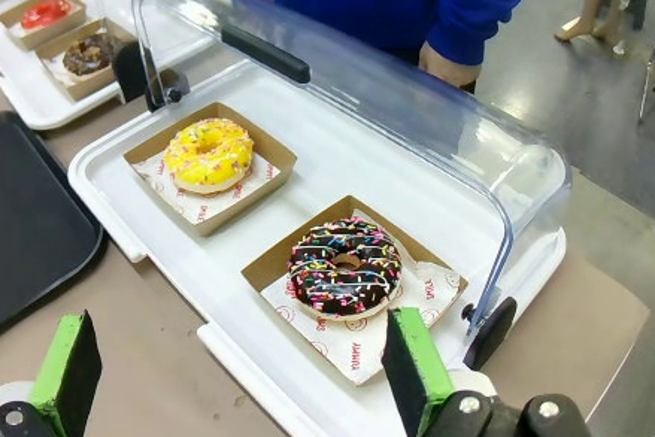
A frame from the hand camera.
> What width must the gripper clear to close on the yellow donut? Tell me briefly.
Best guess: 8.9 cm.
